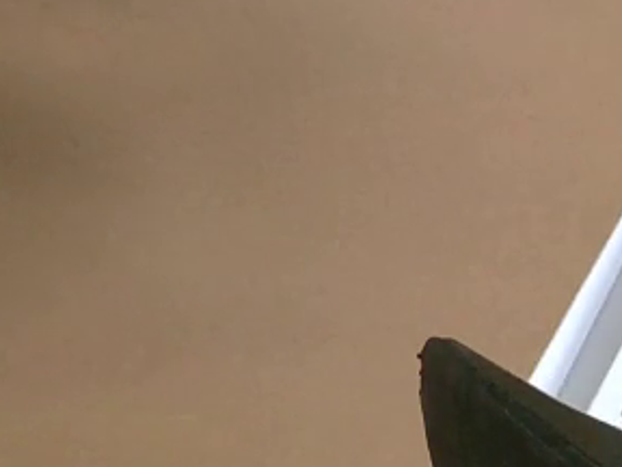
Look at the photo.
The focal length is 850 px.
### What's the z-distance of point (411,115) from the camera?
Maybe 248 millimetres.

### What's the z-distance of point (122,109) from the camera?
Maybe 216 millimetres.

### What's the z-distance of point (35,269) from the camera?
Maybe 223 millimetres.

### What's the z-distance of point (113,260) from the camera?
Maybe 231 millimetres.

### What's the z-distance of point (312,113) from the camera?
Maybe 236 millimetres.

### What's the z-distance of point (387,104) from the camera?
Maybe 244 millimetres.

